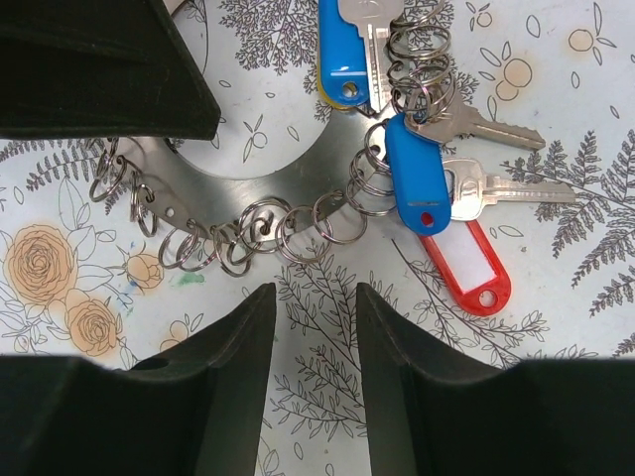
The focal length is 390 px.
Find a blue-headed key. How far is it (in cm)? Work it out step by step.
Position in the image: (424, 205)
Edges: (409, 131), (430, 235)
Size in pixels = √((430 − 409)² + (235 − 131)²) = 106 px
Physical size ≈ 4.0 cm
Distance from the camera = focal length × physical size ÷ size in pixels = 390 × 4.0 ÷ 106 = 14.7 cm
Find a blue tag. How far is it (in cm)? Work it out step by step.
Position in the image: (342, 57)
Edges: (319, 55), (364, 50)
Size in pixels = √((364 − 319)² + (55 − 50)²) = 45 px
Physical size ≈ 1.7 cm
Distance from the camera = focal length × physical size ÷ size in pixels = 390 × 1.7 ÷ 45 = 14.7 cm
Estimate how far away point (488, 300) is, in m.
0.151
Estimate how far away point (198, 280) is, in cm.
17.3
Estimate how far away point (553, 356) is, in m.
0.148
